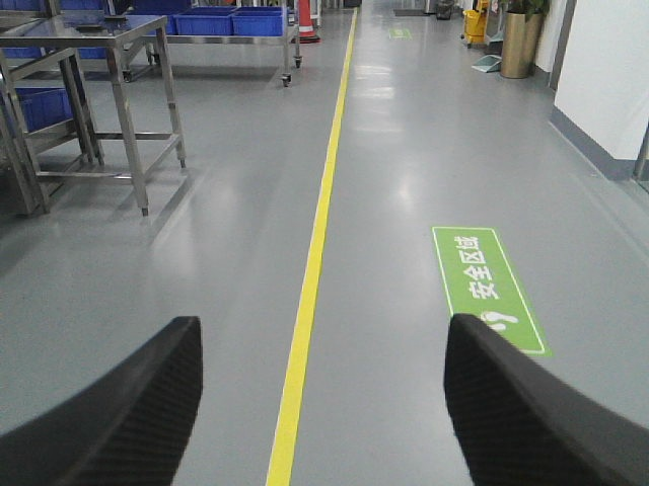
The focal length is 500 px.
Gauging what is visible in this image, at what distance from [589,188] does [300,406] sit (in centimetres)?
195.1

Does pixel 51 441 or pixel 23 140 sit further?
pixel 23 140

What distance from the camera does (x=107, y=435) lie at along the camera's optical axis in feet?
0.234

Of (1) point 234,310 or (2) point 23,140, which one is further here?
(2) point 23,140

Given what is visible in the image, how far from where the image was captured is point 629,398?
1.397 metres

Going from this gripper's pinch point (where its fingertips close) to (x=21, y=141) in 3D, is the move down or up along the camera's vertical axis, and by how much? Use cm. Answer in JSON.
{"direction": "up", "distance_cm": 40.4}

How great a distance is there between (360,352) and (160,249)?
0.978 m

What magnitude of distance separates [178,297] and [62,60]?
1534 mm

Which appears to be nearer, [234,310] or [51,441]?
[51,441]

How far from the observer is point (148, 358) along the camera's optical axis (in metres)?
0.095

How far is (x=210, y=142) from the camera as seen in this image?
312.3 cm

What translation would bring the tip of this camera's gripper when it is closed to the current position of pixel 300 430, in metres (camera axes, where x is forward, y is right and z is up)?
(1.185, -0.058, -0.501)

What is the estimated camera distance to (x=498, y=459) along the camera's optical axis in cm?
9.0

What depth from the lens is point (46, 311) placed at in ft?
5.658

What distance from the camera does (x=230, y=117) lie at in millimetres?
3522

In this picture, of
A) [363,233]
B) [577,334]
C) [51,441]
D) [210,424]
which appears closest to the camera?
[51,441]

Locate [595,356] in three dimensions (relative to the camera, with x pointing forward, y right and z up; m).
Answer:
(1.541, 0.831, -0.399)

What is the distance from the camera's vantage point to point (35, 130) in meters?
2.598

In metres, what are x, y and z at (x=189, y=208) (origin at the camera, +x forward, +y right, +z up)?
(2.381, -0.635, 0.088)

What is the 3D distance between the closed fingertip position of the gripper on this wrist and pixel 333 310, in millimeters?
1623

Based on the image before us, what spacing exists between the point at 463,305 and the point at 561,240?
2.184ft

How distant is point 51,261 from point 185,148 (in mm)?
1240

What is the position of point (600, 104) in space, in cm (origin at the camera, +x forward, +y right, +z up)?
(282.4, 155.2, 68.4)

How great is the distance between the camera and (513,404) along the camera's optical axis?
0.084m

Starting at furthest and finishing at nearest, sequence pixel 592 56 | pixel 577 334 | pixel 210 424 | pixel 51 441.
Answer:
pixel 592 56, pixel 577 334, pixel 210 424, pixel 51 441

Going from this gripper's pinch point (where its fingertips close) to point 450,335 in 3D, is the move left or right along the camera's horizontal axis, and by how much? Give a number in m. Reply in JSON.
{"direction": "right", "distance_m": 0.029}

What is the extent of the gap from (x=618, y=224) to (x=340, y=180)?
1304 millimetres
